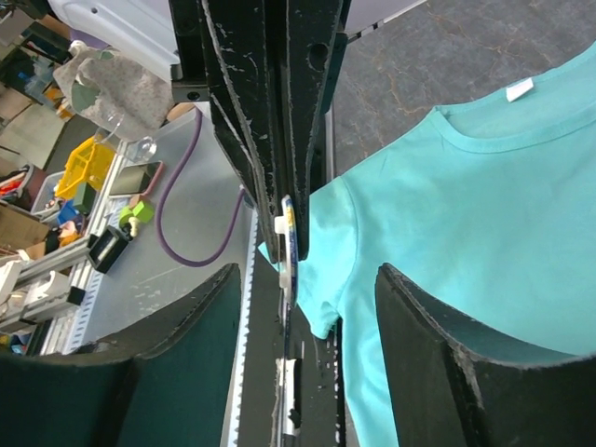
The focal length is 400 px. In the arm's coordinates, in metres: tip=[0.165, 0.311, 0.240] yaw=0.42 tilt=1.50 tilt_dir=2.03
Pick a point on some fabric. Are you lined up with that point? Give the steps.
Fabric: at (532, 204)
Going straight down, the gripper lands at: (461, 389)
Error right in the picture ≈ 0.091 m
Error up in the picture ≈ 0.143 m
Picture right, in the arm's axes = (cos(yaw), sin(yaw)) = (cos(0.42), sin(0.42)) = (0.913, 0.408)
Picture up, in the arm's axes = (-sin(yaw), cos(yaw)) = (-0.408, 0.913)
Move = error right × picture right + error up × picture up = 0.091 × (0.913, 0.408) + 0.143 × (-0.408, 0.913) = (0.025, 0.168) m
New position = tip + move = (0.165, 0.311) + (0.025, 0.168) = (0.190, 0.479) m
Length of the move = √(0.025² + 0.168²) = 0.170 m
Lined up (within 0.02 m)? 0.170 ≥ 0.02, so no
